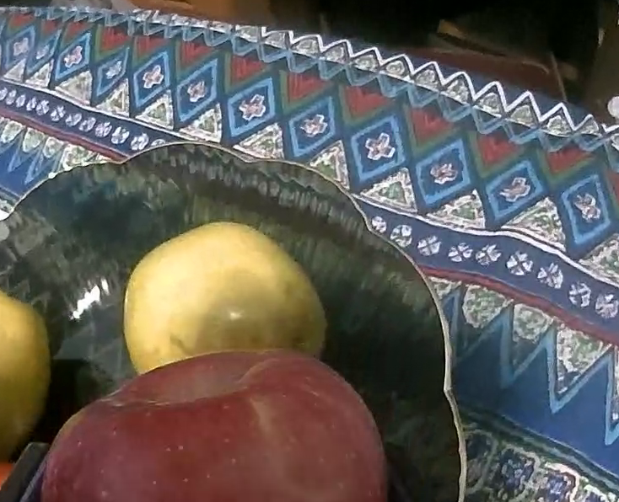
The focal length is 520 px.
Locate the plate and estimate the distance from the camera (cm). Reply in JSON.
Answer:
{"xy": [415, 317], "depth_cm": 15.6}

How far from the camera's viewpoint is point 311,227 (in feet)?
0.614

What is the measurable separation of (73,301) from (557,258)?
0.685 ft

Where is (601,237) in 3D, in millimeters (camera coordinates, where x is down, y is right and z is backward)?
(-10, 127, -200)

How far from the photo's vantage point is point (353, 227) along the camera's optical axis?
0.179 metres

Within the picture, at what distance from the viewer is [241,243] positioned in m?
0.167

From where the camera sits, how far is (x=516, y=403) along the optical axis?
0.560ft

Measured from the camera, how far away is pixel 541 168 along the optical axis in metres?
0.224

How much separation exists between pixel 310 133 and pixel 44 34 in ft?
0.758

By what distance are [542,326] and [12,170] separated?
0.996ft

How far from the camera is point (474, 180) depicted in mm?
234

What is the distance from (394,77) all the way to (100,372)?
20.4 centimetres

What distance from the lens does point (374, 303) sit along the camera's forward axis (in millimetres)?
169

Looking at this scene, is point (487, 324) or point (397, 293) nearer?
point (397, 293)

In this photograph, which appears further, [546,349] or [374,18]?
[374,18]

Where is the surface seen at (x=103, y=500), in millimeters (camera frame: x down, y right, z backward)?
(39, -31, -70)

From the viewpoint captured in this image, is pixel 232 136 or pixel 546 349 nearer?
pixel 546 349

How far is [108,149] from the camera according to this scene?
0.282 m
